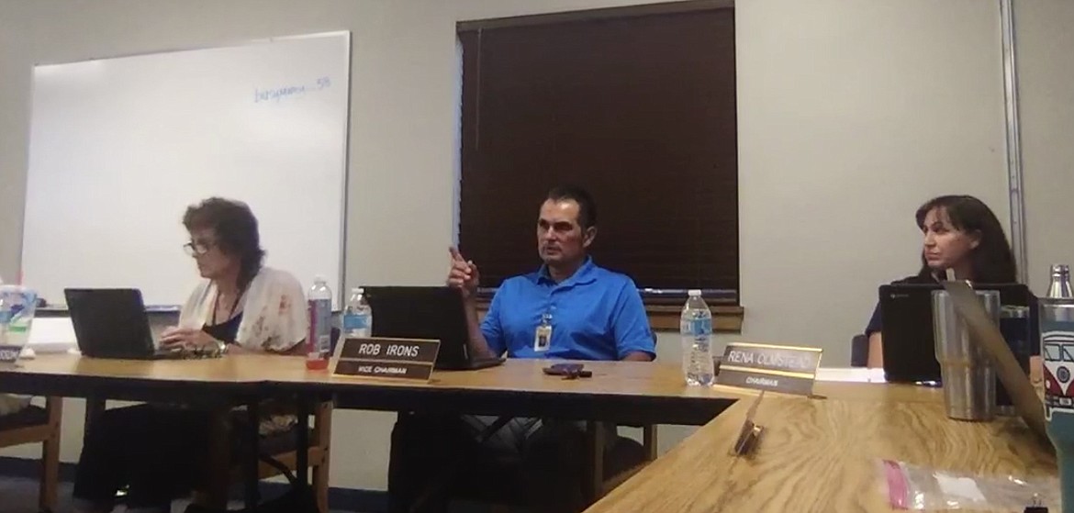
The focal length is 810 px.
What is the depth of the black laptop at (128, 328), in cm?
202.1
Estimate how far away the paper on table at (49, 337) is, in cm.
234.2
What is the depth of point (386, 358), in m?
1.685
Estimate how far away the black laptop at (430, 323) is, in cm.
177.7
